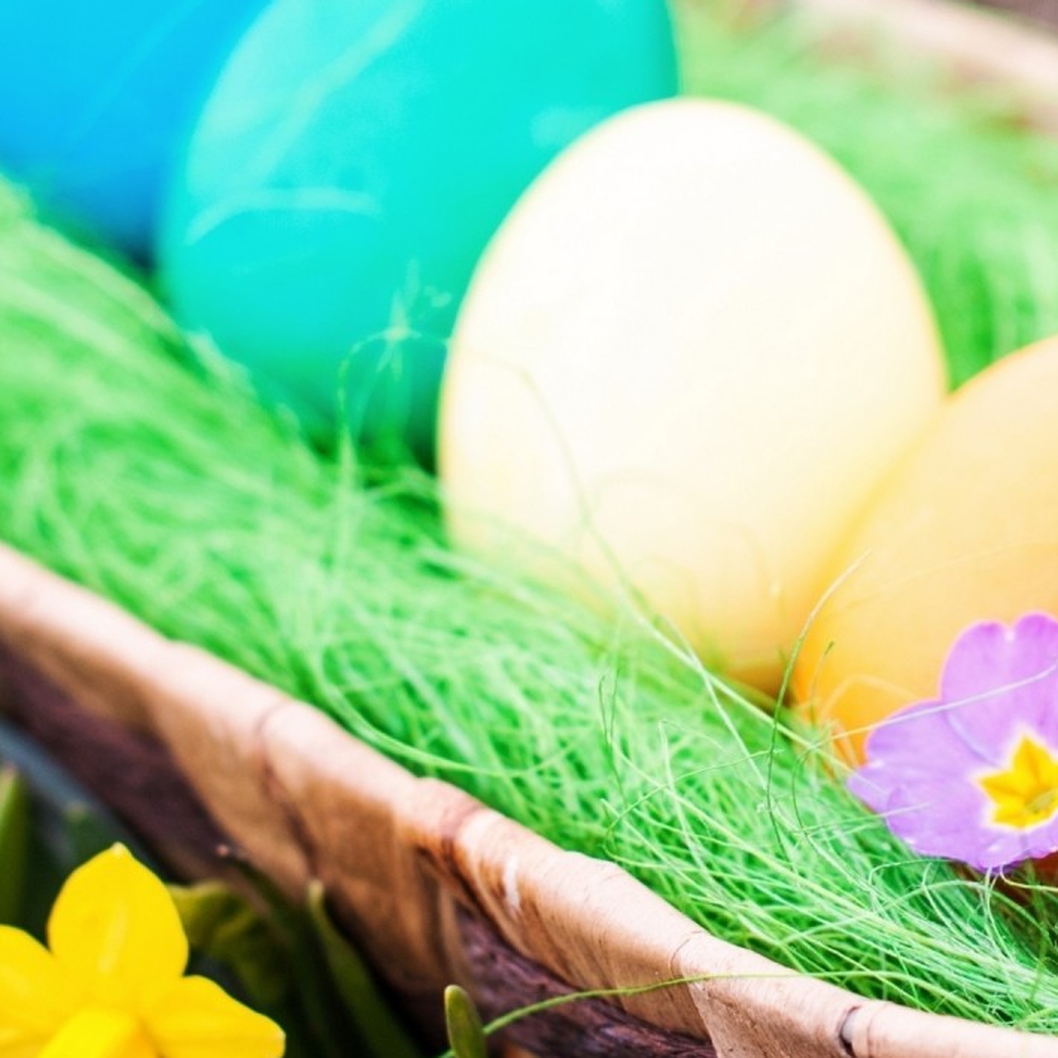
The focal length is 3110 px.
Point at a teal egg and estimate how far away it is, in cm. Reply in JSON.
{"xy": [401, 137], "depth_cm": 31.0}
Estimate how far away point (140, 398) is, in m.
0.322
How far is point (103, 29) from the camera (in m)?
0.350
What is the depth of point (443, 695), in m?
0.282
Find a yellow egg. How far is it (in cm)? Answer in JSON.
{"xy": [687, 376], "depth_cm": 28.4}
